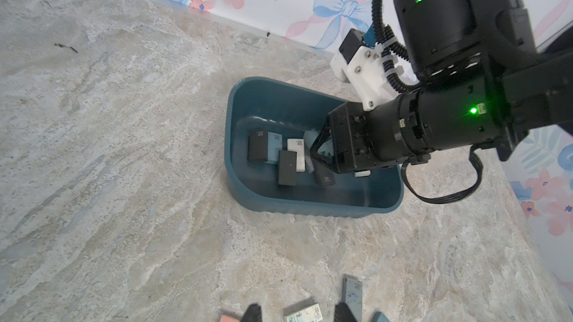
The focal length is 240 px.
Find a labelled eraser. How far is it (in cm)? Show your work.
Position in the image: (258, 143)
Endpoints: (258, 130), (258, 161)
Apparent size = 161 - 130 = 31 px
True size ≈ 4.4 cm
Depth = focal length * true size / apparent size = 240 * 4.4 / 31 = 34.1 cm
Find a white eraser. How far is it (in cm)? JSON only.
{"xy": [305, 317], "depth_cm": 26.6}
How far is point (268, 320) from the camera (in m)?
0.26
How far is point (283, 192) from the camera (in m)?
0.33
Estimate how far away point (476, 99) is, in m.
0.17
